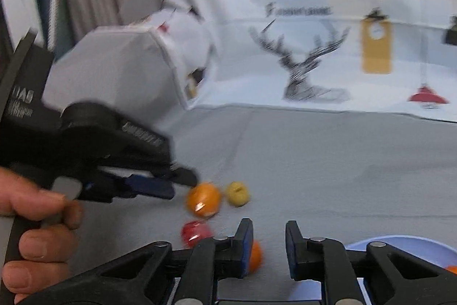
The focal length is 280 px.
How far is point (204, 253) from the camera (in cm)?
8.9
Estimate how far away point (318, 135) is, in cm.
39.9
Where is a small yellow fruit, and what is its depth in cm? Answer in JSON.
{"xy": [236, 192], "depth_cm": 29.9}
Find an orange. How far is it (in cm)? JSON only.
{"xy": [204, 198], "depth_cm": 28.2}
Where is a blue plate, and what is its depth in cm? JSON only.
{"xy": [435, 253], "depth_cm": 21.0}
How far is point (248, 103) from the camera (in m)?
0.489
